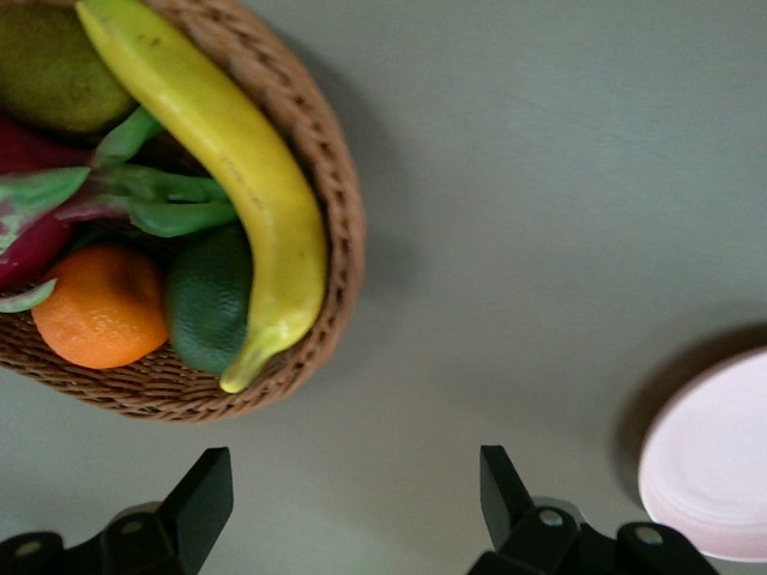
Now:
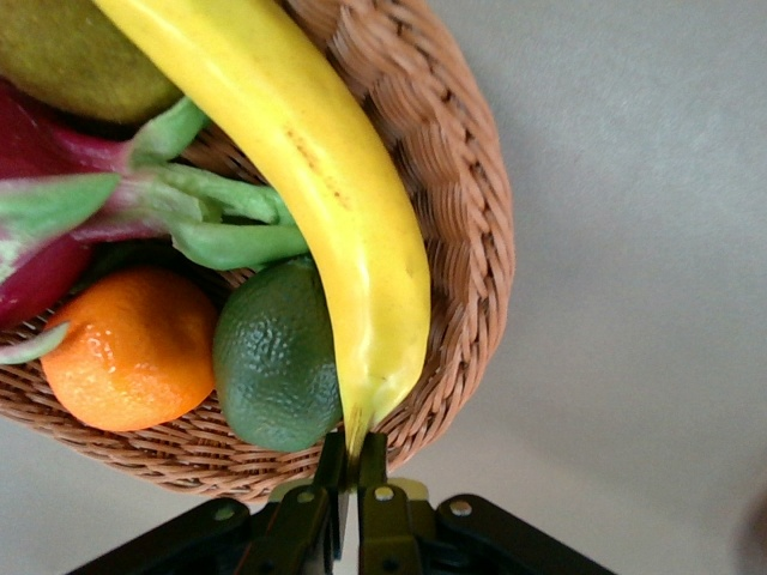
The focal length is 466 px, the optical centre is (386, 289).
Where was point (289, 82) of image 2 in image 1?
[201, 102]
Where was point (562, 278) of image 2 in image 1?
[432, 243]
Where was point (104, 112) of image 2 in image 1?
[78, 127]
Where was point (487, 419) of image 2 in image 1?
[391, 363]
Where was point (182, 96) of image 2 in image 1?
[133, 115]
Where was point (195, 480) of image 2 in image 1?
[153, 409]
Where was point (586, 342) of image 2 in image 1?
[457, 292]
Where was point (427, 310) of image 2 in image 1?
[309, 256]
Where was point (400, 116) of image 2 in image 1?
[284, 124]
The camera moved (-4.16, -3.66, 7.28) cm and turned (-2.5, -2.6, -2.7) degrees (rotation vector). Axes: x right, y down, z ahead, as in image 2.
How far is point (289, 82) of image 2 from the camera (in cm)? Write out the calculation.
In image 1: (201, 102)
Lens distortion: small
Without the rotation = (201, 102) rotated by (2.5, 2.6, 2.7) degrees = (231, 73)
Shift in x = 231 - 289 = -58 px
Pixels from centre = 231 - 386 = -155 px
Depth = (focal length × move right - pixels from centre × move ahead) / shift = (466 × (-4.16) - (-155) × 7.28) / (-58) = (-1938.56 - (-1128.4)) / (-58) = -810.16 / (-58) = 14.0 cm
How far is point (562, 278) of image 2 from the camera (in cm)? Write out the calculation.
In image 1: (432, 243)
Lens distortion: small
Without the rotation = (432, 243) rotated by (2.5, 2.6, 2.7) degrees = (456, 225)
Shift in x = 456 - 562 = -106 px
Pixels from centre = 456 - 386 = 70 px
Depth = (focal length × move right - pixels from centre × move ahead) / shift = (466 × (-4.16) - 70 × 7.28) / (-106) = (-1938.56 - 509.6) / (-106) = -2448.16 / (-106) = 23.1 cm
